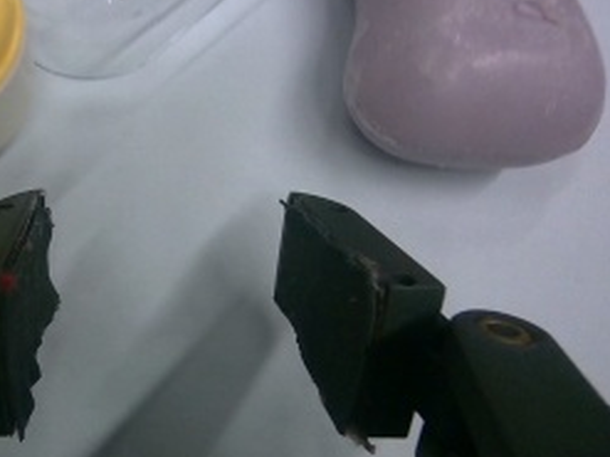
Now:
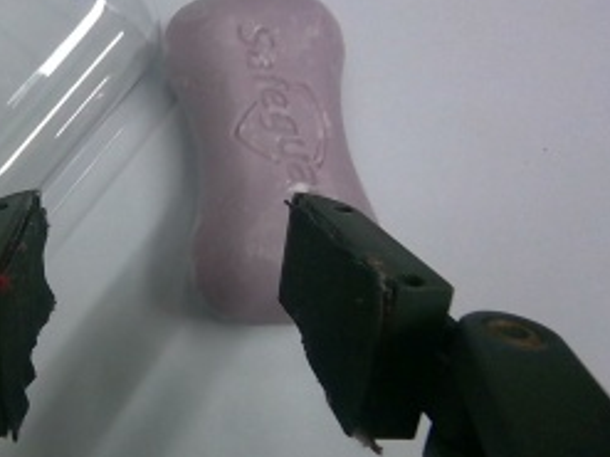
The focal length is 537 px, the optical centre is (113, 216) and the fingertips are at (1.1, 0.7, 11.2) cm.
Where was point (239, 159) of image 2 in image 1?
out of view
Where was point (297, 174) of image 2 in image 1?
out of view
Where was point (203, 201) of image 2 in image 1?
[371, 6]
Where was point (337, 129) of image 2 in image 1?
out of view
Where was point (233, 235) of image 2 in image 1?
[419, 26]
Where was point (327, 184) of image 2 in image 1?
out of view
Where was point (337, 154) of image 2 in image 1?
out of view
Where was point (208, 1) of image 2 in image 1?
out of view
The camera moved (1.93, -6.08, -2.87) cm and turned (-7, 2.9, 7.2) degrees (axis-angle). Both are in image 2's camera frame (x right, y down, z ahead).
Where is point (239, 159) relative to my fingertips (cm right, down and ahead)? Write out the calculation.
Same point in image 1: out of view, so can't triangulate
Estimated depth ≈ 13.2 cm
Right of the camera = (x − centre x) × depth ÷ focal length = (239 − 113) × 13.2 ÷ 537 = 3.1 cm
Down from the camera = (y − centre y) × depth ÷ focal length = (159 − 216) × 13.2 ÷ 537 = -1.4 cm
Offset = (right, down, depth) − fingertips = (3.1, -1.4, 13.2) − (1.1, 0.7, 11.2) = (2.0, -2.1, 2.0) cm
Between the fingers? no
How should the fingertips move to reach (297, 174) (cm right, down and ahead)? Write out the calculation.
Same point in image 1: out of view, so can't triangulate
Estimated depth ≈ 12.9 cm
Right of the camera = (x − centre x) × depth ÷ focal length = (297 − 113) × 12.9 ÷ 537 = 4.4 cm
Down from the camera = (y − centre y) × depth ÷ focal length = (174 − 216) × 12.9 ÷ 537 = -1.0 cm
Offset = (right, down, depth) − fingertips = (4.4, -1.0, 12.9) − (1.1, 0.7, 11.2) = (3.3, -1.7, 1.7) cm
Between the fingers? no
